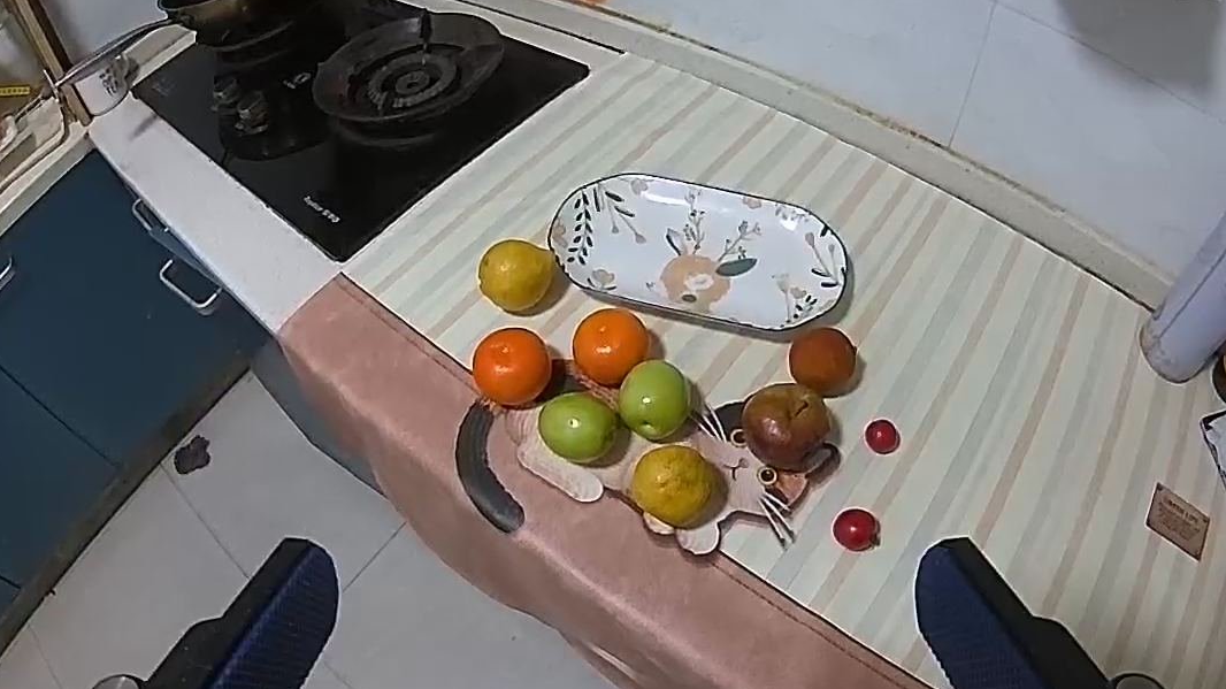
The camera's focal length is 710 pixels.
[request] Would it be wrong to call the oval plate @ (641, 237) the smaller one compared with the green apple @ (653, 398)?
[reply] Yes
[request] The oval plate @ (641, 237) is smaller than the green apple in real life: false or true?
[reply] False
